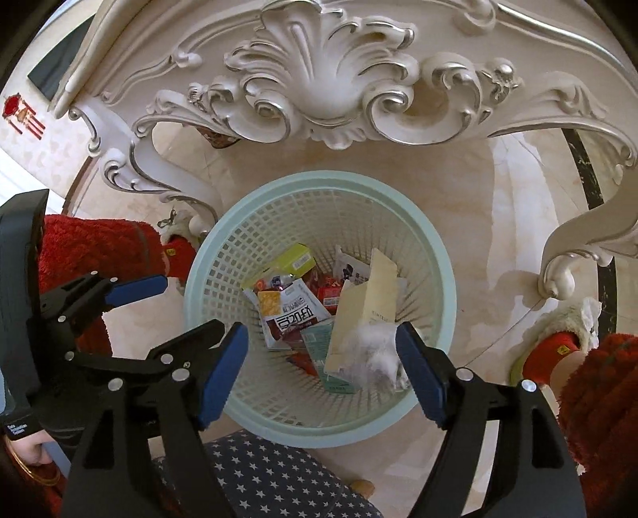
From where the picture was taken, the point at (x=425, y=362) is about 80 mm away.
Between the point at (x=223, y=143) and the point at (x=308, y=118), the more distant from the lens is the point at (x=223, y=143).
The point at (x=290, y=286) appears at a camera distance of 261 mm.
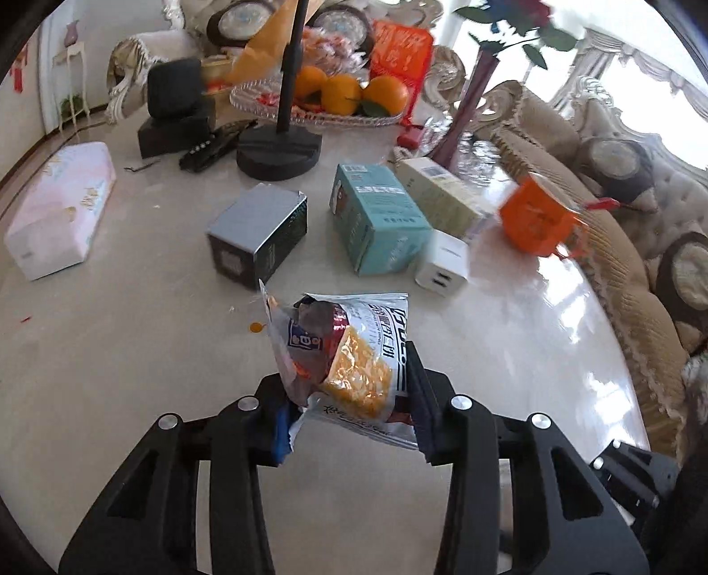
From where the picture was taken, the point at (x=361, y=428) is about 94 mm away.
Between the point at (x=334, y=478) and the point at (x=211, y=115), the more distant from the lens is the point at (x=211, y=115).
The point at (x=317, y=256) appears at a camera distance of 210 mm.
